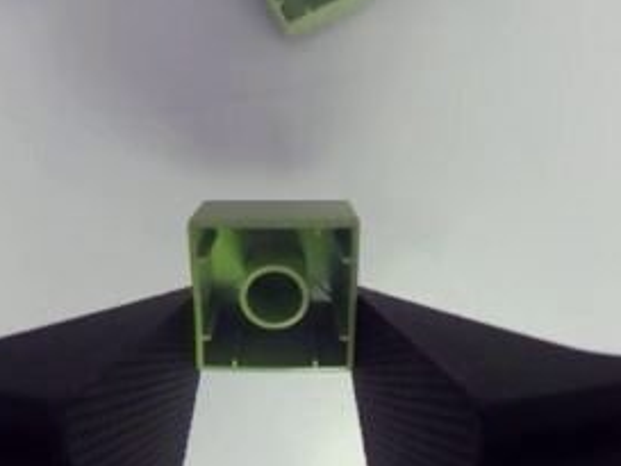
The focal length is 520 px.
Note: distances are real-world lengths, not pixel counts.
The segment joining the point at x=208, y=248 and the point at x=183, y=162 has a length of 71 millimeters.
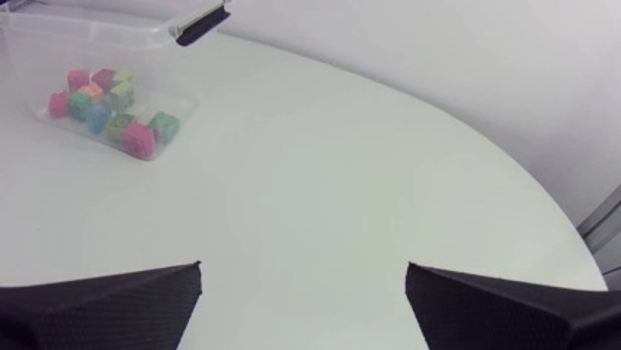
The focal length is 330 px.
The segment joining the point at x=397, y=79 and the point at x=525, y=71 has a length of 276 millimeters.
